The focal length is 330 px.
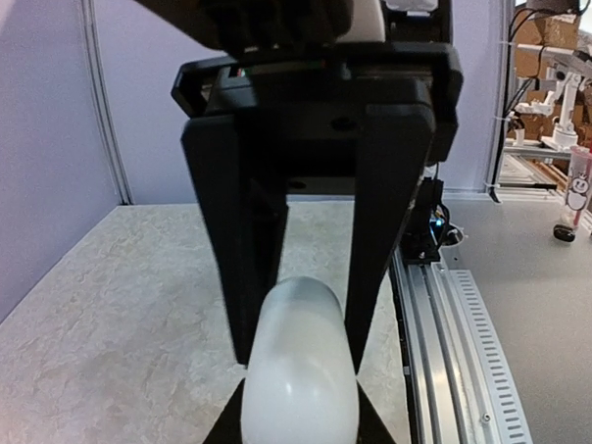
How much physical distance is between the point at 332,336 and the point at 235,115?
0.223 feet

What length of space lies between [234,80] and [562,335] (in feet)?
1.742

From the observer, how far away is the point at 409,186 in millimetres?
83

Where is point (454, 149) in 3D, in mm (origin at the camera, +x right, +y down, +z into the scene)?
(387, -177, 743)

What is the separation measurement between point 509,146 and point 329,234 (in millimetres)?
876

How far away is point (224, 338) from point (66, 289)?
36.7 cm

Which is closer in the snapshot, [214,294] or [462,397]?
[462,397]

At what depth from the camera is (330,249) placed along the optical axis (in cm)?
61.1

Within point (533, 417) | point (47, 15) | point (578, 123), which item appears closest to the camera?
point (533, 417)

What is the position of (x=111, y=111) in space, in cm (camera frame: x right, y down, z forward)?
(-51.6, -30.8, 80.0)

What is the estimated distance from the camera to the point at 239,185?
0.312ft

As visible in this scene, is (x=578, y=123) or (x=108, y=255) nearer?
(x=108, y=255)

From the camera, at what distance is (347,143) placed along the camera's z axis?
0.123 metres

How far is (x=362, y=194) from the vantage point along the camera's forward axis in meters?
0.086

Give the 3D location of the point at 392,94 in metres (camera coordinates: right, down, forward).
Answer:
(0.026, -0.035, 0.084)

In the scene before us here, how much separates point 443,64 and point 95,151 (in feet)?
3.049

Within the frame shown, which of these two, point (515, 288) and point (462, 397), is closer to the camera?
point (462, 397)

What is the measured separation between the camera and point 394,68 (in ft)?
0.305

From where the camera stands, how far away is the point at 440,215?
64.0 cm

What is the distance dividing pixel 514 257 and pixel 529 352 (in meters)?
0.234

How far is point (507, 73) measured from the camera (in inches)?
24.20

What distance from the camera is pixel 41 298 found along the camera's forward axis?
51.6 centimetres

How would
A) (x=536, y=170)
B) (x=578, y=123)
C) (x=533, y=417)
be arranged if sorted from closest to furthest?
(x=533, y=417), (x=536, y=170), (x=578, y=123)
